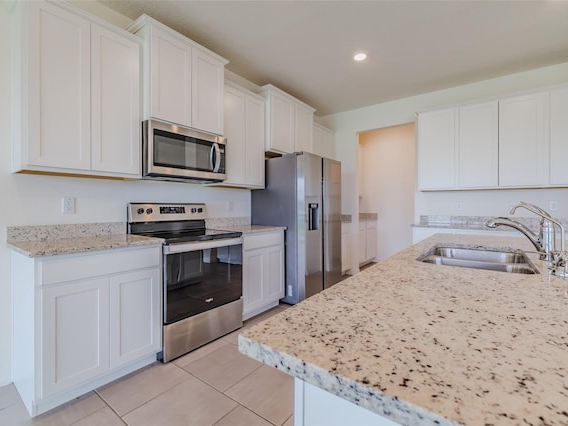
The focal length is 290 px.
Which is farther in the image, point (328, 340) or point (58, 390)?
point (58, 390)

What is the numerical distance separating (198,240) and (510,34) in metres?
3.30

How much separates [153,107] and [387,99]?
3.26m

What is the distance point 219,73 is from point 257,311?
2.36 m

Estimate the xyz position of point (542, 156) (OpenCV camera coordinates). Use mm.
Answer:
(2750, -601, 2960)

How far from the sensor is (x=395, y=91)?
3.81m

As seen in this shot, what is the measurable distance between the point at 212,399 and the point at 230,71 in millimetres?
3151

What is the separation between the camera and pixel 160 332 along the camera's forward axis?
6.75 feet

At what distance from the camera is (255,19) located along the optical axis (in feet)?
7.81

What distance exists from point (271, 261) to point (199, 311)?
984 millimetres

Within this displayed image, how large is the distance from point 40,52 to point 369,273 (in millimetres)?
2210

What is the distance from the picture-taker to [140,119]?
2187 mm

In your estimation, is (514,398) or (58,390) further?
(58,390)

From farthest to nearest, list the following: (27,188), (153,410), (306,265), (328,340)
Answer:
(306,265), (27,188), (153,410), (328,340)

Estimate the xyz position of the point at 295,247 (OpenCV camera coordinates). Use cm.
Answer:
(13, 38, 317)

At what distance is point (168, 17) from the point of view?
236 centimetres

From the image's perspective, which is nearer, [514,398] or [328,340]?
[514,398]

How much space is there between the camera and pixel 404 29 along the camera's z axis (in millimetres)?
2487

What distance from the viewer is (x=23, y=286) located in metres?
1.70

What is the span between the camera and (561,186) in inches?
115

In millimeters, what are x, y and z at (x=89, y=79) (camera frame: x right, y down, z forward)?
(-1282, -882, 1916)

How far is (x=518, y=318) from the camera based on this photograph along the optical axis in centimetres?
62

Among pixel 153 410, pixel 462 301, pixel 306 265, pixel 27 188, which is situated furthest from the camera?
pixel 306 265
